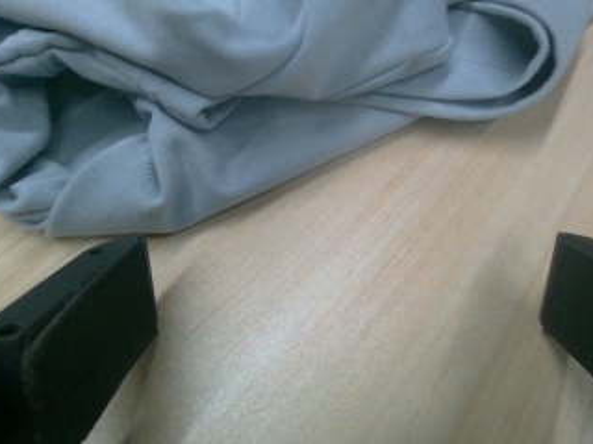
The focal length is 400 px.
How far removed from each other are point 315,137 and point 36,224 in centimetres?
8.0

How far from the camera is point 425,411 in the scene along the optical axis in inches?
3.37

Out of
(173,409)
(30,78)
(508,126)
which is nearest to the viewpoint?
(173,409)

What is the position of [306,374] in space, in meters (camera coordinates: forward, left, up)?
(0.091, -0.002, -0.035)

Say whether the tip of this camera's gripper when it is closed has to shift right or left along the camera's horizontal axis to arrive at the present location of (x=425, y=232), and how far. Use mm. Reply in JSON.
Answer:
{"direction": "right", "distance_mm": 23}

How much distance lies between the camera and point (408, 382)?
0.09 meters

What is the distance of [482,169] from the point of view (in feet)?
0.40

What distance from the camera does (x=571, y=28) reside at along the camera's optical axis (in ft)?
0.41

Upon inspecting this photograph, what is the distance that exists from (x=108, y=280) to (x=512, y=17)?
12.8 centimetres

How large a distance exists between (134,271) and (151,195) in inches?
1.04

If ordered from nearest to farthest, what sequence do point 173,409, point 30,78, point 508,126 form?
point 173,409 → point 30,78 → point 508,126

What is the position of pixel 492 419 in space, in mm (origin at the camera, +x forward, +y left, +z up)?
(84, -42, -42)

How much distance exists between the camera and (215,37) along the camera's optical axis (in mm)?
92

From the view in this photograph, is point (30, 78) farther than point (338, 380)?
Yes

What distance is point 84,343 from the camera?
0.06 m

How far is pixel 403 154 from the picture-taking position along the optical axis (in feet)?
0.42

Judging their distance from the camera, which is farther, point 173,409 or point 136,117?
point 136,117

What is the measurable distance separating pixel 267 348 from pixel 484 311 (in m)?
0.05

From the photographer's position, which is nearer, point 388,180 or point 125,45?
point 125,45

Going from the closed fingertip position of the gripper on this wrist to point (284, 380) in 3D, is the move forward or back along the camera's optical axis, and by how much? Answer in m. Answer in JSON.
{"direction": "back", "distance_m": 0.023}

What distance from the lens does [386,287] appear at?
10.2 cm

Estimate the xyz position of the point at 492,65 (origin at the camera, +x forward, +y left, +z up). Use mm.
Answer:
(120, -60, 48)

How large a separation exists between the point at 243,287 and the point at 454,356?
0.05 meters

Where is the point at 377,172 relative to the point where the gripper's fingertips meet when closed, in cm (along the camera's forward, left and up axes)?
(1.0, -1.2, 2.3)

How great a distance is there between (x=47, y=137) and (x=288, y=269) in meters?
0.08

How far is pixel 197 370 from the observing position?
0.303 feet

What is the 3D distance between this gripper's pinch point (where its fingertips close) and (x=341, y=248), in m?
0.004
